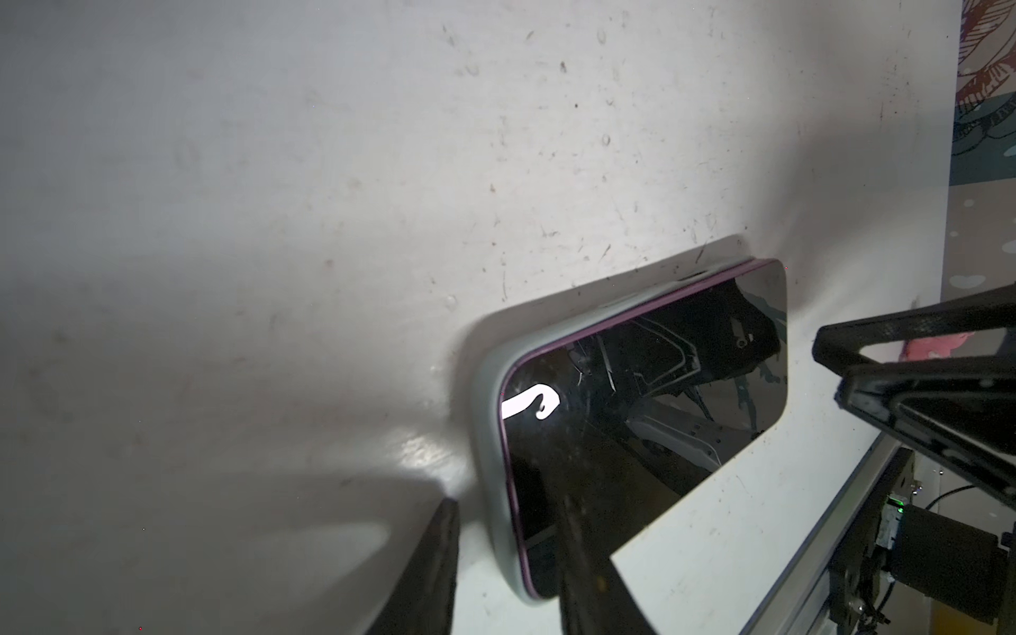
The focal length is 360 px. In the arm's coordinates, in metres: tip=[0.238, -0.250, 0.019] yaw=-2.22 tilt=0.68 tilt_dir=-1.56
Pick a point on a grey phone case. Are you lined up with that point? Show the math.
Grey phone case: at (486, 439)
Where the gripper would land if lowered vertically: (502, 516)
Error right in the picture: about -0.004 m
Error up in the picture: about 0.020 m
Picture right, in the arm's axes = (cos(yaw), sin(yaw)) = (cos(-2.22), sin(-2.22)) = (-0.605, -0.797)
Picture up, in the arm's axes = (-sin(yaw), cos(yaw)) = (0.797, -0.605)
Move = error right * picture right + error up * picture up = -0.004 * (-0.605, -0.797) + 0.020 * (0.797, -0.605) = (0.018, -0.009) m
Target = tip + move = (0.238, -0.250) + (0.018, -0.009) = (0.256, -0.259) m
Distance to move = sqrt(0.018^2 + (-0.009)^2) = 0.02012 m
Lined up (within 0.02 m)? 0.02012 >= 0.02, so no
